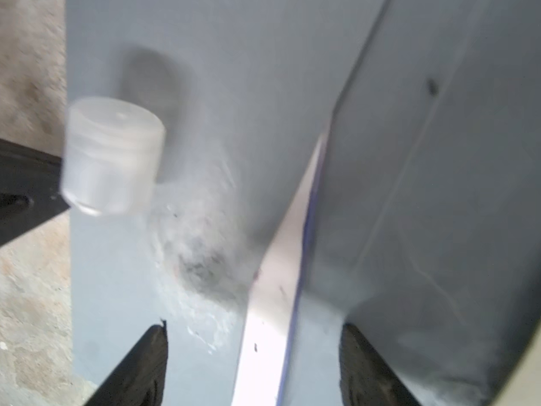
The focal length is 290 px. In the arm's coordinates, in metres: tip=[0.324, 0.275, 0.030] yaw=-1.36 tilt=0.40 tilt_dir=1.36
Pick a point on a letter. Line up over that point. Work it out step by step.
Letter: pixel (276, 301)
Where the gripper would land: (254, 315)
Error right in the picture ≈ 0.008 m
Error up in the picture ≈ 0.009 m
Picture right, in the arm's axes = (cos(yaw), sin(yaw)) = (cos(-1.36), sin(-1.36)) = (0.209, -0.978)
Picture up, in the arm's axes = (-sin(yaw), cos(yaw)) = (0.978, 0.209)
Move = error right × picture right + error up × picture up = 0.008 × (0.209, -0.978) + 0.009 × (0.978, 0.209) = (0.010, -0.006) m
New position = tip + move = (0.324, 0.275) + (0.010, -0.006) = (0.334, 0.269) m
Length of the move = √(0.010² + (-0.006)²) = 0.012 m
Lined up before moving (within 0.02 m)? 0.012 < 0.02, so yes
